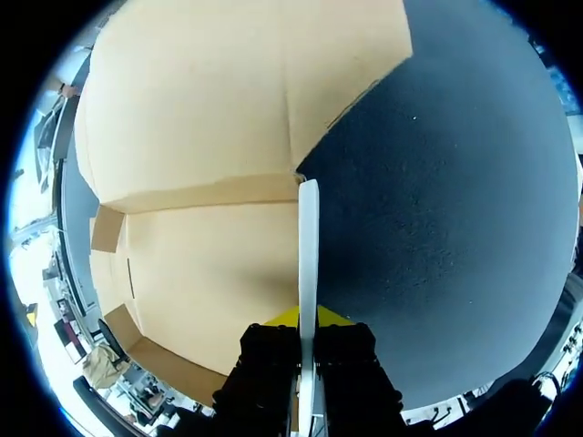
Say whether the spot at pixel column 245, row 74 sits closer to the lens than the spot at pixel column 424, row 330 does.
Yep.

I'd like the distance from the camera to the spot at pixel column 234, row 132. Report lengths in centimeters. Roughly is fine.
~10 centimeters.

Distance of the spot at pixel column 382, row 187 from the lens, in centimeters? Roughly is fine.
~10 centimeters.

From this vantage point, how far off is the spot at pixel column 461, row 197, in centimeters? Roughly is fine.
~9 centimeters.

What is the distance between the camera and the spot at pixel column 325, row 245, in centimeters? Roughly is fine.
~11 centimeters.

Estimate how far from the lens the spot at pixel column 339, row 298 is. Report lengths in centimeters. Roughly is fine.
~11 centimeters.

